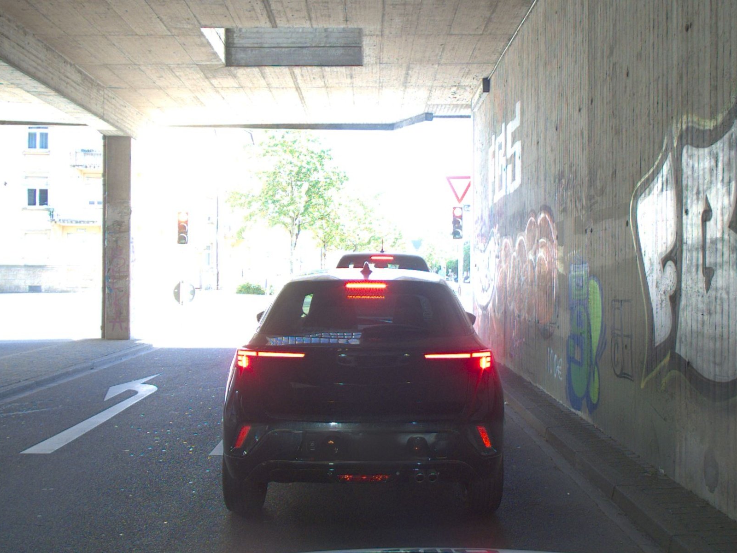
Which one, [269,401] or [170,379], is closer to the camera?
[269,401]

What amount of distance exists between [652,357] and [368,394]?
274 centimetres

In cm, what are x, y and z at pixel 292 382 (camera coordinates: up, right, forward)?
(-59, -44, 437)

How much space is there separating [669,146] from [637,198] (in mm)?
688

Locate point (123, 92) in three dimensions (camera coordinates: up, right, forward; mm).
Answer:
(3332, -4655, 14348)

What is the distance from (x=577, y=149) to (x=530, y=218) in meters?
2.44

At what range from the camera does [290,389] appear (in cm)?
439

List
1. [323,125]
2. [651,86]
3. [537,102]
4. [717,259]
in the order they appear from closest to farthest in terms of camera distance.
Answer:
1. [717,259]
2. [651,86]
3. [537,102]
4. [323,125]

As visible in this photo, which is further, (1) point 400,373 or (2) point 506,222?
(2) point 506,222

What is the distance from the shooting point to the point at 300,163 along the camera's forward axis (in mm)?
56291

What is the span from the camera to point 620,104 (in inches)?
256

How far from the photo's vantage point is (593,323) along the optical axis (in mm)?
7333

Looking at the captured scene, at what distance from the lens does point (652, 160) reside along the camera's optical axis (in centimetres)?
578

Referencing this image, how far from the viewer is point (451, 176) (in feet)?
64.6

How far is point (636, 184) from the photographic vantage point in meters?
6.12

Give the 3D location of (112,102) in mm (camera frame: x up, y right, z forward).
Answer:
(3130, -4846, 14287)

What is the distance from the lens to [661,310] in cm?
573

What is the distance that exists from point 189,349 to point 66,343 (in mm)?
2846

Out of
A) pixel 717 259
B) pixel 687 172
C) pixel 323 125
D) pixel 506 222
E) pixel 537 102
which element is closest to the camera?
pixel 717 259

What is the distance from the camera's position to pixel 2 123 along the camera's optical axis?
1753cm

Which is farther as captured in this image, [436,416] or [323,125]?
[323,125]

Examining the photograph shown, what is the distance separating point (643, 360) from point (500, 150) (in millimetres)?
7150

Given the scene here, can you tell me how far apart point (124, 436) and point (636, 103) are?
5.39 meters
